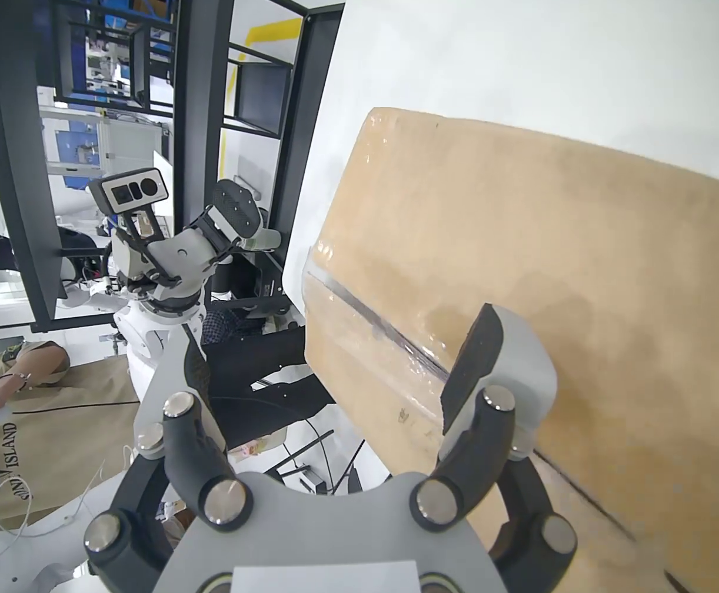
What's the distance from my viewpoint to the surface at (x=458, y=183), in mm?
159 mm
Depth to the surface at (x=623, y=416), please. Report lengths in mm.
110 mm
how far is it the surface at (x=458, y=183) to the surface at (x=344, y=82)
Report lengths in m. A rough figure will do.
0.42 m
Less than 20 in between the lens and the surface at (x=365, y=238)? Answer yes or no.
Yes
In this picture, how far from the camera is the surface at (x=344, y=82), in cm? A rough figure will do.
45 cm
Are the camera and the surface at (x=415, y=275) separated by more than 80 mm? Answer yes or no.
Yes
